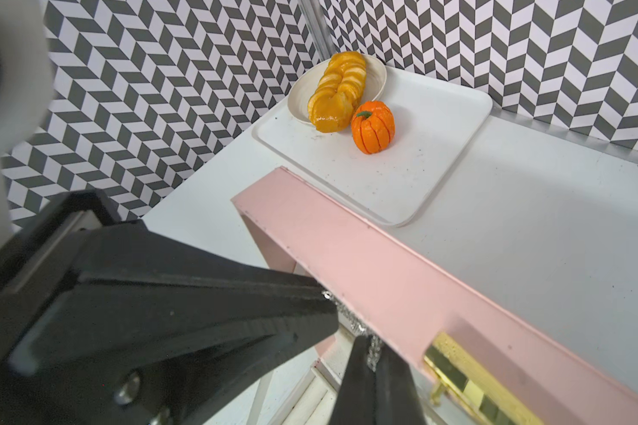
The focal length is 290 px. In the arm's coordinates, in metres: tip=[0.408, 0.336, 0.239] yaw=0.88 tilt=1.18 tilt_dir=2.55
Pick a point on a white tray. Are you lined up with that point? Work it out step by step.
White tray: pixel (382, 184)
Spot straight below the gripper: (367, 341)
Error right in the picture: about -0.016 m (as if seen from straight overhead; perspective puts the point's pixel right of the landing spot)
Error up in the picture: about 0.232 m
Picture right, in the arm's axes = (cos(yaw), sin(yaw)) = (cos(0.88), sin(0.88)) = (0.637, 0.771)
Picture up, in the arm's axes = (-sin(yaw), cos(yaw)) = (-0.771, 0.637)
Move = error right * picture right + error up * picture up = -0.016 * (0.637, 0.771) + 0.232 * (-0.771, 0.637) = (-0.189, 0.135) m
Goal = tip + move = (0.408, 0.336) + (-0.189, 0.135) = (0.219, 0.471) m
Distance to move = sqrt((-0.189)^2 + 0.135^2) = 0.232 m
Lined up (within 0.02 m)? 0.232 >= 0.02, so no
